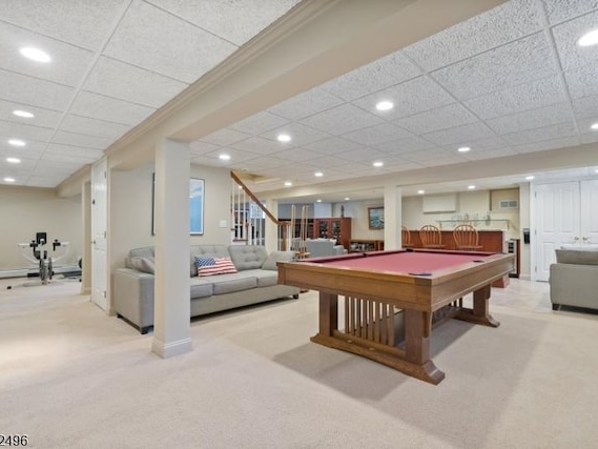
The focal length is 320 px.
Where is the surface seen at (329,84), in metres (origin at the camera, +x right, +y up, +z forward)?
(0.24, 1.08, 2.48)

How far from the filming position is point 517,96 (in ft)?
8.62

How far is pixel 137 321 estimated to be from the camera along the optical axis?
3592 mm

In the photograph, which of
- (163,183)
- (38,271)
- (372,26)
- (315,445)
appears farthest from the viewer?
(38,271)

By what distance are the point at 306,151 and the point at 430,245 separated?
4.83m

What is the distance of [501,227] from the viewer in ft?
26.5

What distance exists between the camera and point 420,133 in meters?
3.65

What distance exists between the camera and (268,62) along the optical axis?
6.15 ft

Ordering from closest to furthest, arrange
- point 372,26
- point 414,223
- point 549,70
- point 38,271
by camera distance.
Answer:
point 372,26, point 549,70, point 38,271, point 414,223

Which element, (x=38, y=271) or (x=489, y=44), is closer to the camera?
(x=489, y=44)

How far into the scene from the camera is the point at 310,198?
991 cm

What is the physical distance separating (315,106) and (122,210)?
3133 mm

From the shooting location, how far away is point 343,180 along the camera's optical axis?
7.24 m

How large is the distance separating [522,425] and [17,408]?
308cm

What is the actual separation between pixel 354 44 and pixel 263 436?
81.3 inches

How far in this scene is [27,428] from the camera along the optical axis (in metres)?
1.88

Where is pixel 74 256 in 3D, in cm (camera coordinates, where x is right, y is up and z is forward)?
(-613, -86, 898)

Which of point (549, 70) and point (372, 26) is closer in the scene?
point (372, 26)

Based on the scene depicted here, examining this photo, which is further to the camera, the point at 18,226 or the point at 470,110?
the point at 18,226

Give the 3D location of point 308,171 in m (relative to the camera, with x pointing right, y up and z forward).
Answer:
(0.19, 1.00, 6.14)

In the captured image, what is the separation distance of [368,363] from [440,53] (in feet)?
7.82

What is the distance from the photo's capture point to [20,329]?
12.3ft

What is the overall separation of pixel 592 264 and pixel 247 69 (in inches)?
198
